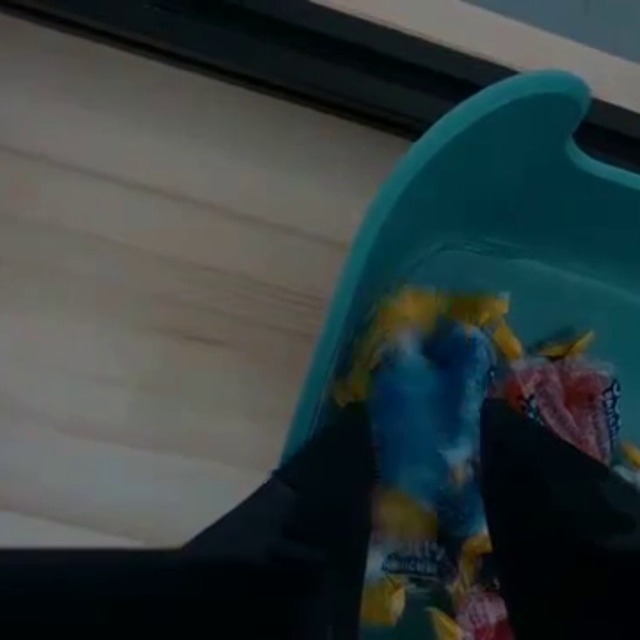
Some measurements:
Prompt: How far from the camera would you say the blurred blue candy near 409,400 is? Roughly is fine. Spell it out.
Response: One hundred forty-one millimetres.

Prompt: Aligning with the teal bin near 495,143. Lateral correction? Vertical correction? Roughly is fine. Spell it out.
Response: Right fourteen millimetres and up fifty millimetres.

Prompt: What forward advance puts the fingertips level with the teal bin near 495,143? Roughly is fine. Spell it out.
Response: Eleven millimetres.

